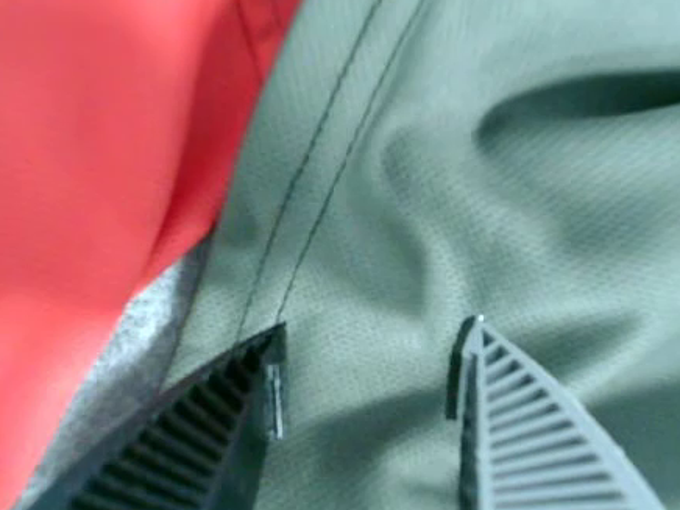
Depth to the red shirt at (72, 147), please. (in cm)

12.8 centimetres.

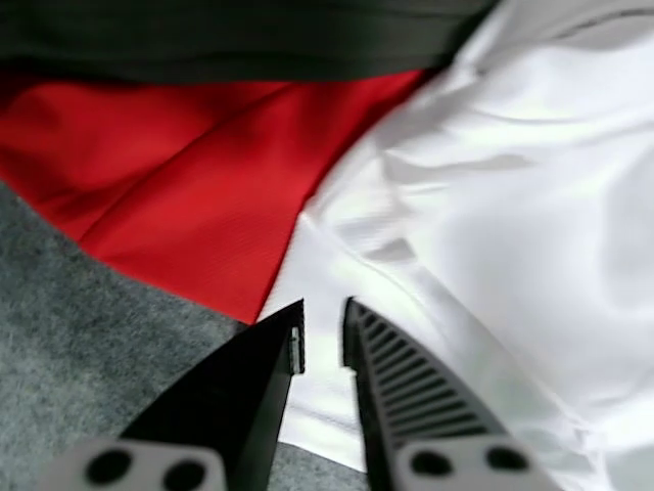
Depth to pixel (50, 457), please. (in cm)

20.0 centimetres.

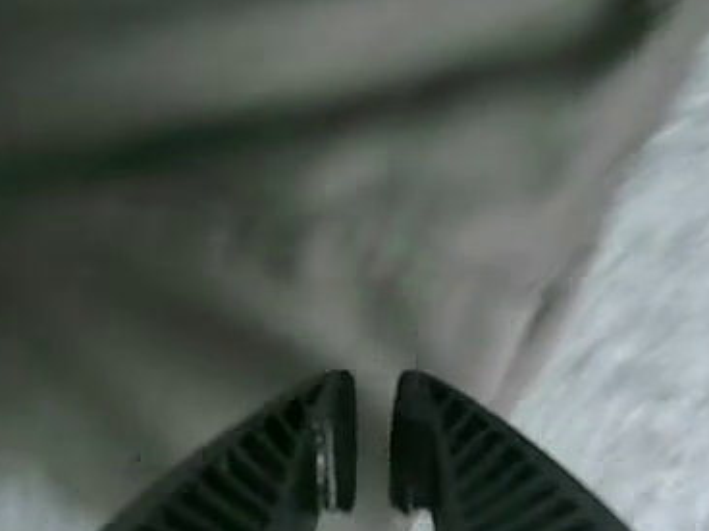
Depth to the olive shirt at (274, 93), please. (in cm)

18.6 centimetres.

